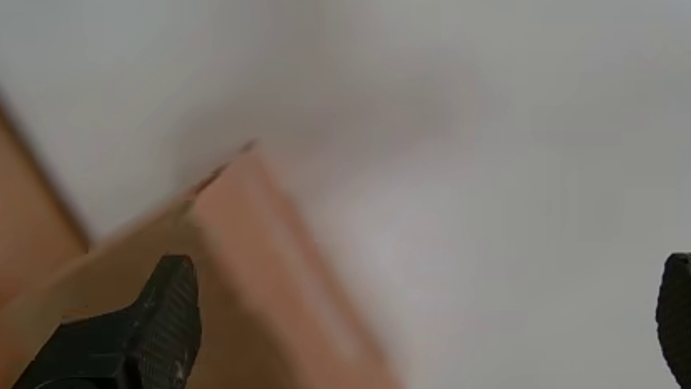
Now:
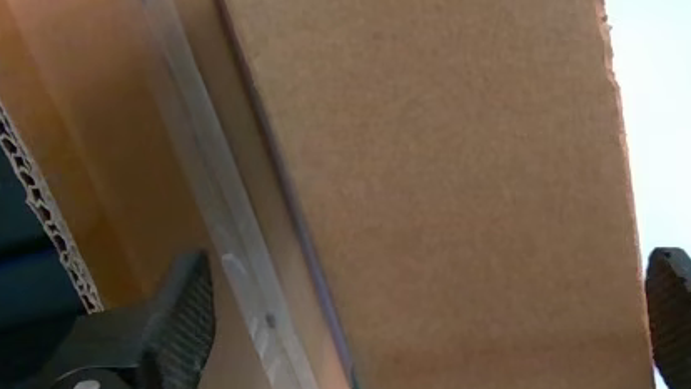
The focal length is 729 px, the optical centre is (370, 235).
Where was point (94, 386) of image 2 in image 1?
on the gripper
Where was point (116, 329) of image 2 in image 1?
on the gripper
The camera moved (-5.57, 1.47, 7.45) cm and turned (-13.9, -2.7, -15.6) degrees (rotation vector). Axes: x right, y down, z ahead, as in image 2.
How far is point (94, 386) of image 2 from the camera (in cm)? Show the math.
Match in image 1: it moves with the camera, so can't triangulate
Depth by eye ≈ 11.1 cm
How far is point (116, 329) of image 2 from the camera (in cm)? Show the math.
Match in image 1: it moves with the camera, so can't triangulate
Depth by eye ≈ 12.7 cm
